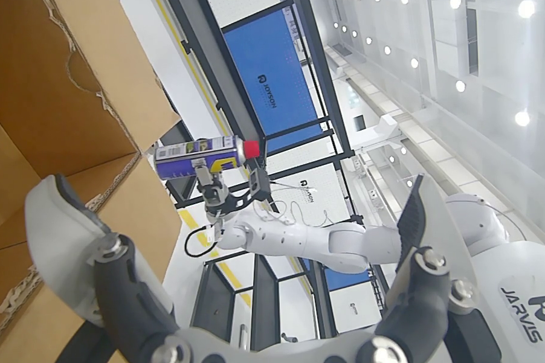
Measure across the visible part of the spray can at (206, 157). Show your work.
Physical span: about 5.8 cm
Edges: (204, 139), (209, 170)
Span in pixels = sqrt((209 - 204)^2 + (170 - 139)^2) = 31 px
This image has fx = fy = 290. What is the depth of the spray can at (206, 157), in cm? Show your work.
Distance = focal length * physical span / span in pixels = 290 * 5.8 / 31 = 54.3 cm
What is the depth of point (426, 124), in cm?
598.2
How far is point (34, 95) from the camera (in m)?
0.336
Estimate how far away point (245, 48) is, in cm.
289.7
